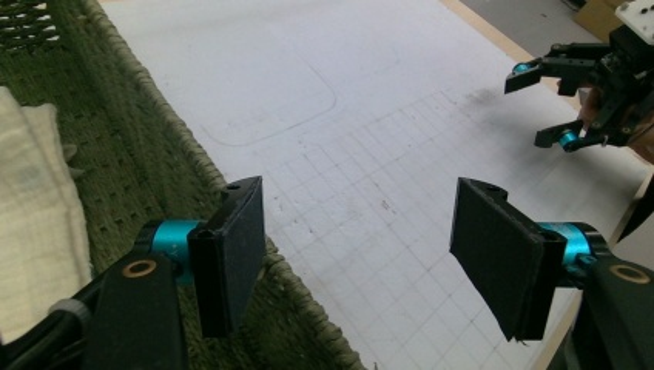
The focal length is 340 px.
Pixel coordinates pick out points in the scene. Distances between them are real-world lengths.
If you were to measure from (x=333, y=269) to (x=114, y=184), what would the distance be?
0.17m

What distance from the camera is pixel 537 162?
0.39 m

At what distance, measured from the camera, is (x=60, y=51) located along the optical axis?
0.28m

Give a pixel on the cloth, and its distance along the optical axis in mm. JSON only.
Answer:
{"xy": [34, 208], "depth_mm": 191}

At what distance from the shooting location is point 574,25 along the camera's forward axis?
2.43 metres

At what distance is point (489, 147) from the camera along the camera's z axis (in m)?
0.38

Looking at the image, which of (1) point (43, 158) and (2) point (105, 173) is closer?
(1) point (43, 158)

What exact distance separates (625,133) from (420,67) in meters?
0.23

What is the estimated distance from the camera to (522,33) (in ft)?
6.91

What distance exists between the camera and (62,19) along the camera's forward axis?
25.5 centimetres

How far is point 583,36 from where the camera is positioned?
7.766 feet

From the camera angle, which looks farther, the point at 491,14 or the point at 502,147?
the point at 491,14

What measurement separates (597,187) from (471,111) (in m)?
0.17

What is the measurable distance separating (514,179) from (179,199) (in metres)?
0.34

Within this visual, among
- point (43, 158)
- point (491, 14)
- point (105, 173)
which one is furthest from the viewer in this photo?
point (491, 14)

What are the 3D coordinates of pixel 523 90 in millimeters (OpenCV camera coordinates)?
(282, -137, 479)

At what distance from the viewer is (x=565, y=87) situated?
0.39m

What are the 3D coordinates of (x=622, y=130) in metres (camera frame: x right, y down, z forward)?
(0.308, -0.058, 0.347)
